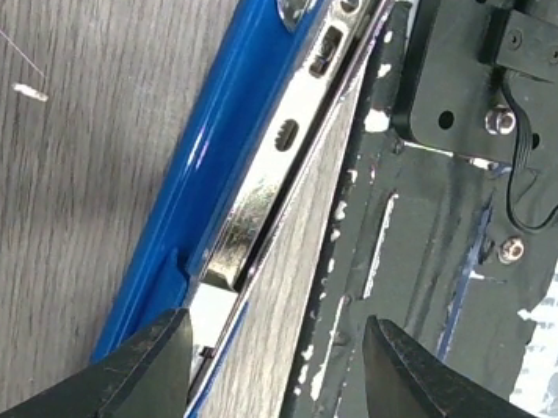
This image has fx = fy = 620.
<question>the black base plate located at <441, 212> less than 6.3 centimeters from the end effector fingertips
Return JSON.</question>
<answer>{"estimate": false}</answer>
